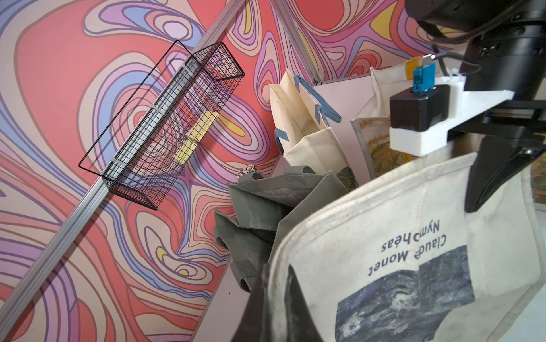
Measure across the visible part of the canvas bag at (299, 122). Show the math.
Physical size ≈ 16.9 cm
Edges: (276, 127), (340, 116)
Size in pixels = √((340 - 276)² + (127 - 116)²) = 65 px
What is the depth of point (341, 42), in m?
0.757
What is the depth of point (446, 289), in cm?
20.3
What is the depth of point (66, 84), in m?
0.408
